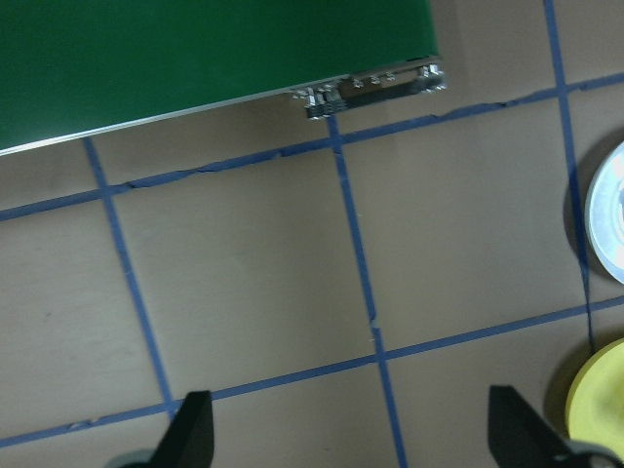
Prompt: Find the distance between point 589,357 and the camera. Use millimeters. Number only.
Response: 515

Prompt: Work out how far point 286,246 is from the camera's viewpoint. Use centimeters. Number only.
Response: 47.2

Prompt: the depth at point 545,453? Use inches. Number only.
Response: 4.3

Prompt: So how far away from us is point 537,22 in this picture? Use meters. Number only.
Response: 0.449

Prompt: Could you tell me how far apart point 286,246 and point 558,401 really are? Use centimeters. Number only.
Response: 36.6

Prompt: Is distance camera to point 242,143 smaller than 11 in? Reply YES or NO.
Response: NO.

